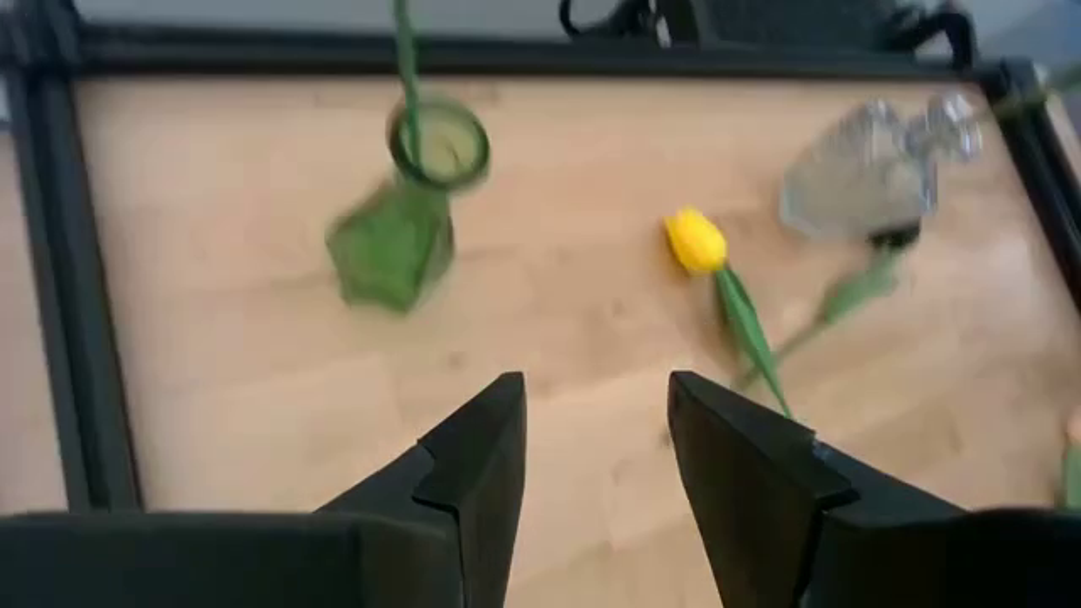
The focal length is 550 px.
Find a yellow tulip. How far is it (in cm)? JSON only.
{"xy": [700, 247], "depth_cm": 36.4}
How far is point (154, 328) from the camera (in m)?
0.249
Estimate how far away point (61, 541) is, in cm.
3.5
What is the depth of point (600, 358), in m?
0.341
